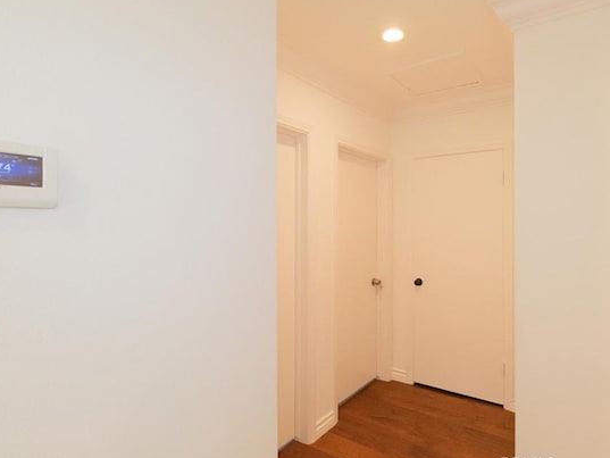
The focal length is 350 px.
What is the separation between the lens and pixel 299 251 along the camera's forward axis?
2.39 metres

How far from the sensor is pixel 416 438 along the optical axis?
2.35 metres

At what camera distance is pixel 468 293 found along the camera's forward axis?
2879mm

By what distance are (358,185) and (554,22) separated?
66.6 inches

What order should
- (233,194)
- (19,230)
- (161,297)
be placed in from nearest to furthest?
(19,230)
(161,297)
(233,194)

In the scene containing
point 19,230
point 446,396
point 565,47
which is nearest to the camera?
point 19,230

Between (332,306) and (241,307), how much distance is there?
1565 mm

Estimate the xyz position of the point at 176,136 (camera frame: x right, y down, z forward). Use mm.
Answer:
(-336, -241, 944)

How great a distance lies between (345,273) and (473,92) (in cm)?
175

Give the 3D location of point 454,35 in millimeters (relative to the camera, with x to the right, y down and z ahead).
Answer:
(856, -1099, 1979)

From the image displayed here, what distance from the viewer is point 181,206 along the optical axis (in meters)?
0.95

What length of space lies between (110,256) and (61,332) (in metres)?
0.18

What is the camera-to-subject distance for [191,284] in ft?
3.19

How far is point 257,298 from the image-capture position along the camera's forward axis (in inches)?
45.5

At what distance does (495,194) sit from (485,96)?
78cm

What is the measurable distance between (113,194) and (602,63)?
202 centimetres

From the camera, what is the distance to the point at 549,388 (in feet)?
5.42

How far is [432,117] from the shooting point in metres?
3.06

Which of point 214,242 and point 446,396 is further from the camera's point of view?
point 446,396

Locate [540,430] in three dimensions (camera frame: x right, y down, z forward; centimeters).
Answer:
(116, 99, 168)

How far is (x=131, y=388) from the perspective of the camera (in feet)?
2.79

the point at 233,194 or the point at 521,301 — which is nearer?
the point at 233,194

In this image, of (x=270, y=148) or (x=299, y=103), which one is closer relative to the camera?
(x=270, y=148)
